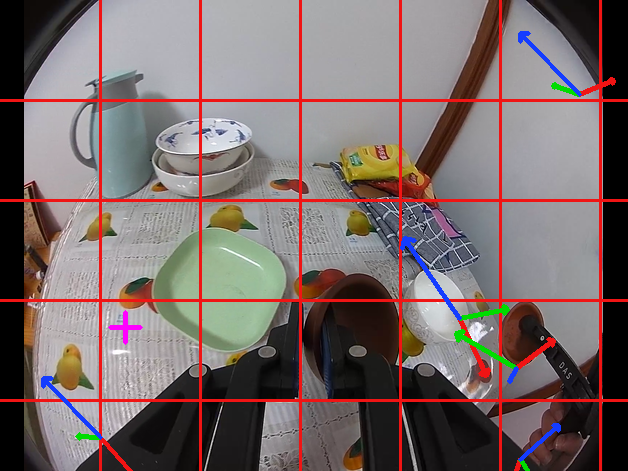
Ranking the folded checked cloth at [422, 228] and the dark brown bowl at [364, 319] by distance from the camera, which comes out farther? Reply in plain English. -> The folded checked cloth.
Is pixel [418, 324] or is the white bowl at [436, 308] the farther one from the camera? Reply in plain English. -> the white bowl at [436, 308]
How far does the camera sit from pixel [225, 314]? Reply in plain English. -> 0.24 m, roughly.
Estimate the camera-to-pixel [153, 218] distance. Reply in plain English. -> Roughly 0.30 m.
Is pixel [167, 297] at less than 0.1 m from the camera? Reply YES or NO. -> NO
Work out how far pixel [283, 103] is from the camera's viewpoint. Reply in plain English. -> That's 0.42 m.
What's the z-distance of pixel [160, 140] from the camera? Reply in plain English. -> It's roughly 0.29 m from the lens.
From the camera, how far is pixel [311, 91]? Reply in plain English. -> That's 0.41 m.
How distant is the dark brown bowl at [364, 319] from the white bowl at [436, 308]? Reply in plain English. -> Looks like 0.28 m.
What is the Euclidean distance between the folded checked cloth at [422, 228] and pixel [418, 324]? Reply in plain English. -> I get 0.25 m.
